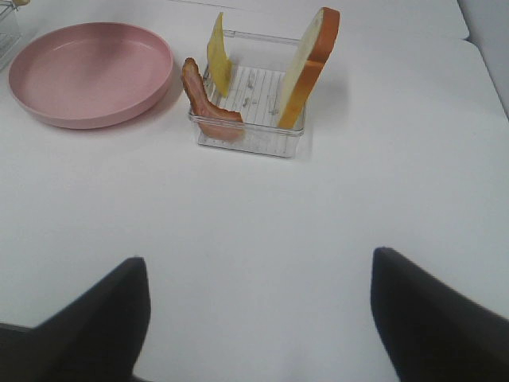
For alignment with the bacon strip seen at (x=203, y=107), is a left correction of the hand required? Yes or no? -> Yes
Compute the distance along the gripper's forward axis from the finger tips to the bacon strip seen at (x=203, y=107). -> Still 35.1 cm.
